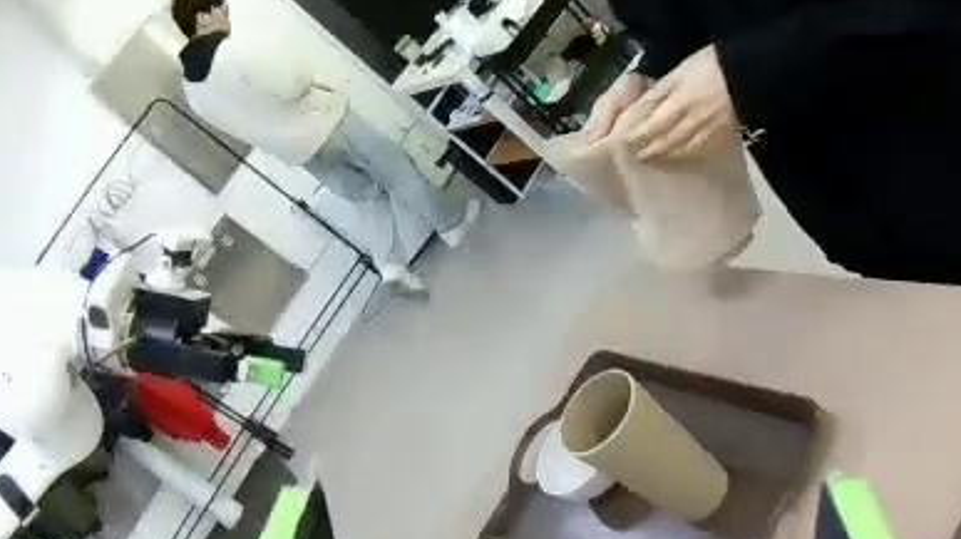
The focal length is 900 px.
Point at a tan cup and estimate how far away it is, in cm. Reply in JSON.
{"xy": [617, 425], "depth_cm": 80.7}
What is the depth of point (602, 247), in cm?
310.8
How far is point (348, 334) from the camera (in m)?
4.360
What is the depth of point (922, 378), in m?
0.736
